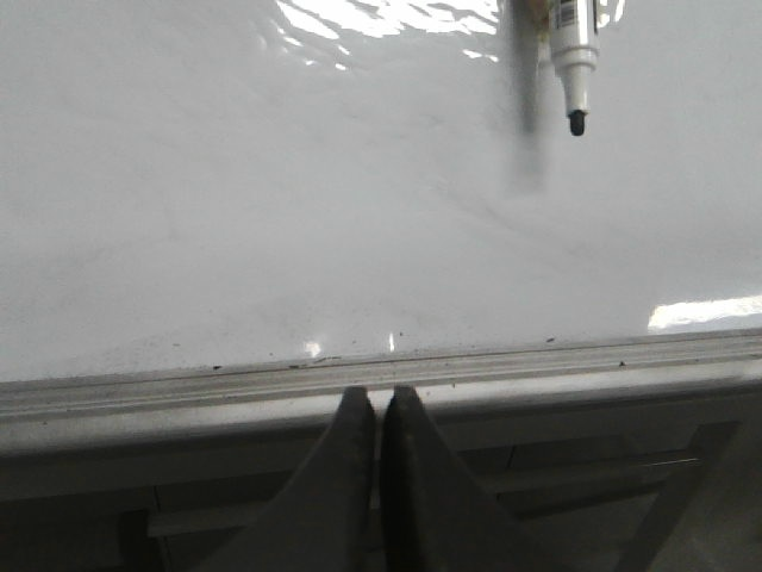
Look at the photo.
Along where the gripper points, the separation between its tips and the grey edge rail @ (381,379) is 6.3 cm.
To face the marker @ (574,54) head-on, the hand should translate 6.6 cm to the right and 6.8 cm up.
Along the tool axis, the marker @ (574,54) sits beyond the tool tip by 11.0 cm.
